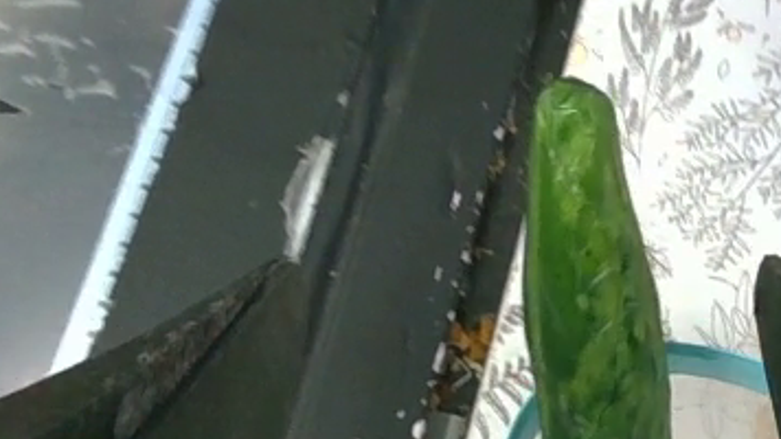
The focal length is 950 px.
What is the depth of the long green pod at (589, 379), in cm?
19.1
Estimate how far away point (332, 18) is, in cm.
36.9
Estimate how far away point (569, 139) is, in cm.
17.4
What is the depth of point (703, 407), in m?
0.351
